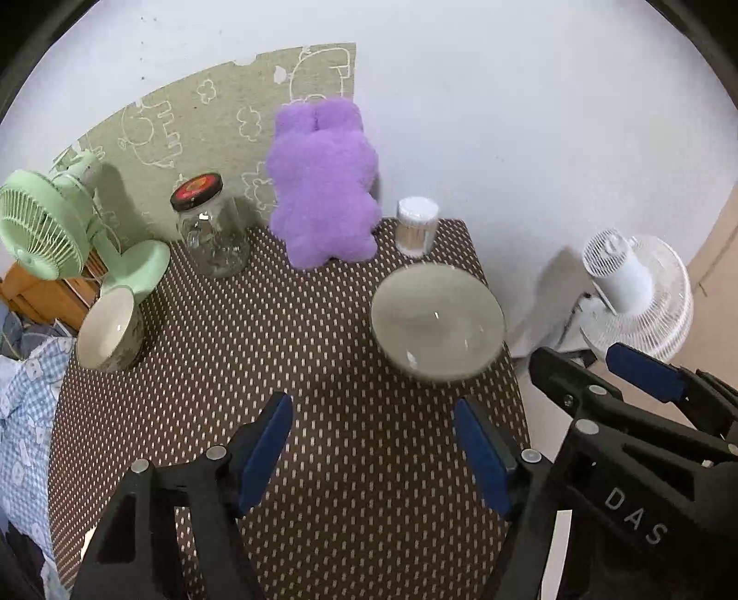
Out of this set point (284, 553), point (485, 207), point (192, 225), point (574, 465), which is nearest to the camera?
point (574, 465)

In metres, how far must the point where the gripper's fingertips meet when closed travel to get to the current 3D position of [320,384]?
0.17

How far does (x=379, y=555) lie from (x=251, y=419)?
0.602 ft

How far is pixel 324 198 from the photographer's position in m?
0.30

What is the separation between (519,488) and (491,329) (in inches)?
8.13

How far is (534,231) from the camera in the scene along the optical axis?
47.9 cm

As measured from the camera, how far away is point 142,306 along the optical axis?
34.1 centimetres

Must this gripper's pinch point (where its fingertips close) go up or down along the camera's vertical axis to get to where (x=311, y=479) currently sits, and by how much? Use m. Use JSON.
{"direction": "down", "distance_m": 0.111}

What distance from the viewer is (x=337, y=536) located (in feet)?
0.65

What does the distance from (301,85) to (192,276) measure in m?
0.32

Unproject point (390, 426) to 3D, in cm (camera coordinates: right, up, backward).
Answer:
(1.8, -10.1, -26.0)

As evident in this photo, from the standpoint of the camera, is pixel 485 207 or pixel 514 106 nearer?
pixel 514 106

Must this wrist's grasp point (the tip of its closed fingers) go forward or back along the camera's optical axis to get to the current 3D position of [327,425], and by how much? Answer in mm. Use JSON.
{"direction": "forward", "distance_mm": 129}

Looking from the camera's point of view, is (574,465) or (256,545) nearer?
(574,465)

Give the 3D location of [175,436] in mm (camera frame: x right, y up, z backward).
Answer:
(-220, -128, -241)

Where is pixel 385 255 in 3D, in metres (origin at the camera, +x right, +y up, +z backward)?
(0.019, 0.092, -0.388)

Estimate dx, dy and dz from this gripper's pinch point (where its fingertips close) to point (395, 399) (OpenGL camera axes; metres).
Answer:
(0.023, -0.043, -0.145)

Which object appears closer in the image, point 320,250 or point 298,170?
point 298,170

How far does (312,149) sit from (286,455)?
0.33m

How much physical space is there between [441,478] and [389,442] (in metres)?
0.06

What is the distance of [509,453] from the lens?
2.88 inches

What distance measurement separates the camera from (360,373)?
291mm

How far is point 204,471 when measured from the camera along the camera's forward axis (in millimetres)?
63

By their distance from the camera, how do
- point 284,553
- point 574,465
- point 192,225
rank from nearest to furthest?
point 574,465 < point 284,553 < point 192,225

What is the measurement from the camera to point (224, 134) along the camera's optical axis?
296mm

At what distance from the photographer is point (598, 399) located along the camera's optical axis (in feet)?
0.22

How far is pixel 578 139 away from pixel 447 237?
0.991 feet
